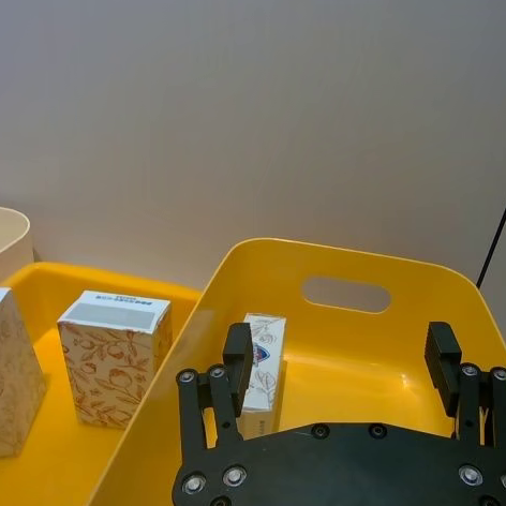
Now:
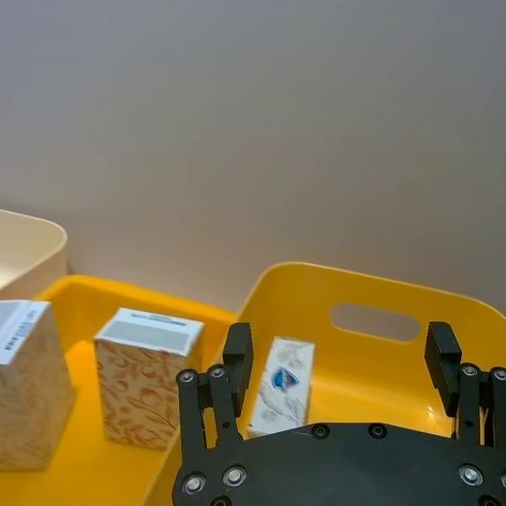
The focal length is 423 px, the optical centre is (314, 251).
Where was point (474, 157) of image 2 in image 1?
[437, 125]
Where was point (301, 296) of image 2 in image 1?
[271, 272]
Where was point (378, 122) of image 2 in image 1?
[340, 93]
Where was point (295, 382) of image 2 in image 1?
[266, 356]
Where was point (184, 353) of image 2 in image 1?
[151, 331]
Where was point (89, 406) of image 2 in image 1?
[61, 392]
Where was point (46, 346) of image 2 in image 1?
[10, 333]
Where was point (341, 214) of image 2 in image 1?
[308, 189]
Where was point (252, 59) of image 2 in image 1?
[208, 32]
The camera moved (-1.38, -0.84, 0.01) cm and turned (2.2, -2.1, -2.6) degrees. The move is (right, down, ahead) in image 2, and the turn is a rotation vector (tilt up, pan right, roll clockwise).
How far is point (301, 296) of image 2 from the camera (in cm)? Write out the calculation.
Match in image 1: (271, 272)
Lens distortion: small
Without the rotation = (271, 272) rotated by (-2.2, 2.1, 2.6) degrees = (285, 287)
Shift in x = 285 − 301 = -16 px
Pixels from centre = 285 − 314 = -29 px
Depth = (focal length × move right − pixels from centre × move ahead) / shift = (423 × (-1.38) − (-29) × 0.01) / (-16) = (-583.74 − (-0.29)) / (-16) = -583.45 / (-16) = 36.5 cm
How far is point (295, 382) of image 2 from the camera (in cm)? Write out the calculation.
Match in image 1: (266, 356)
Lens distortion: small
Without the rotation = (266, 356) rotated by (-2.2, 2.1, 2.6) degrees = (276, 371)
Shift in x = 276 − 295 = -19 px
Pixels from centre = 276 − 314 = -38 px
Depth = (focal length × move right − pixels from centre × move ahead) / shift = (423 × (-1.38) − (-38) × 0.01) / (-19) = (-583.74 − (-0.38)) / (-19) = -583.36 / (-19) = 30.7 cm
